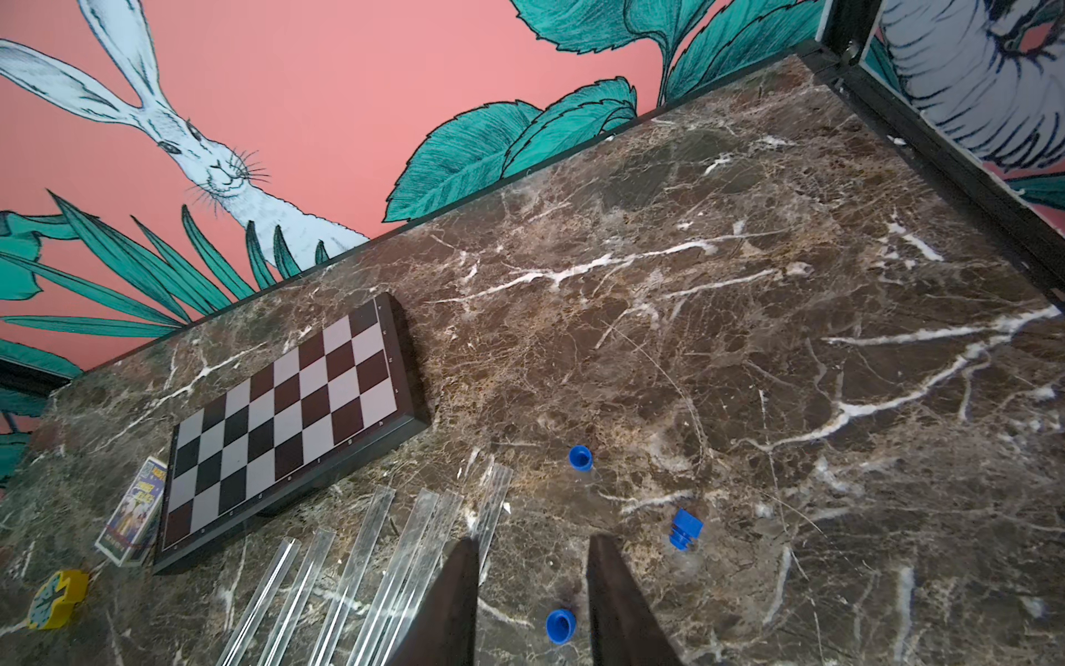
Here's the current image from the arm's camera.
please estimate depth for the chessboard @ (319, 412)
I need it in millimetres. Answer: 345 millimetres
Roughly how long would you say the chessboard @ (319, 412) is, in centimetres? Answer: 28.3 centimetres
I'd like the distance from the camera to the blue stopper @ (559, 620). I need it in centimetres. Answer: 23.1 centimetres
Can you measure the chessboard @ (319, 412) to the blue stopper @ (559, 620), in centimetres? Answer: 26.1 centimetres
